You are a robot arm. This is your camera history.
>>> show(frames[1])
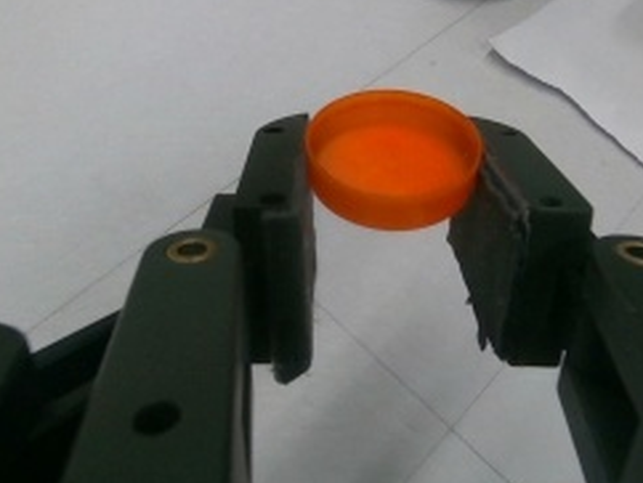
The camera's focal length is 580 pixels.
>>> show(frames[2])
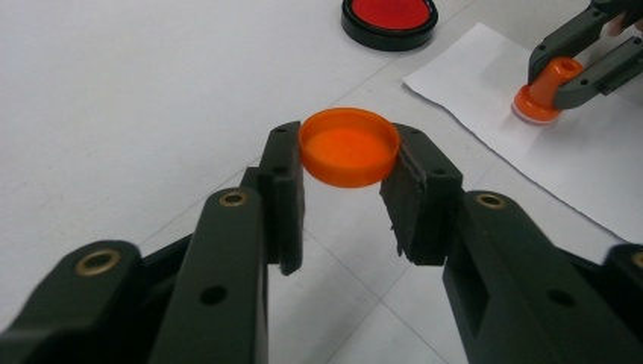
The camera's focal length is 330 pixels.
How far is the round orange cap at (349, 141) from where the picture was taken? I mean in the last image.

Around 103 mm.

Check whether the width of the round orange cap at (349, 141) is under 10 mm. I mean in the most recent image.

Nope.

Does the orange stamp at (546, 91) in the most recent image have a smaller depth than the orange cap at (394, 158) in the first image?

Nope.

